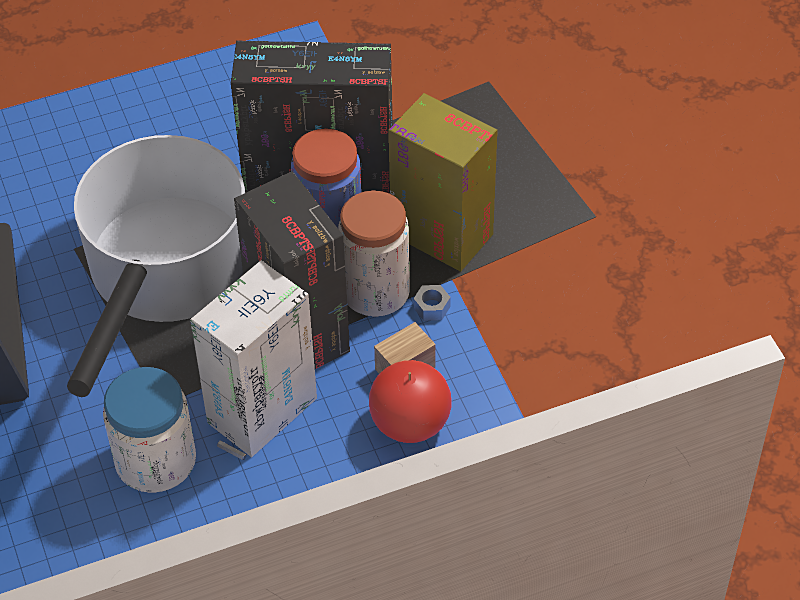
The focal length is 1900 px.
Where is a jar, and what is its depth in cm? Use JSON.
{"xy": [375, 253], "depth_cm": 182.8}
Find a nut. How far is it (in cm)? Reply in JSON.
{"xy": [432, 295], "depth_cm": 192.1}
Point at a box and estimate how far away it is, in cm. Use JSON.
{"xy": [444, 179], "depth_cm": 185.2}
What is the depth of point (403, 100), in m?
3.08
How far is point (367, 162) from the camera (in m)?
1.92
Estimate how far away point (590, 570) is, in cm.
134.9
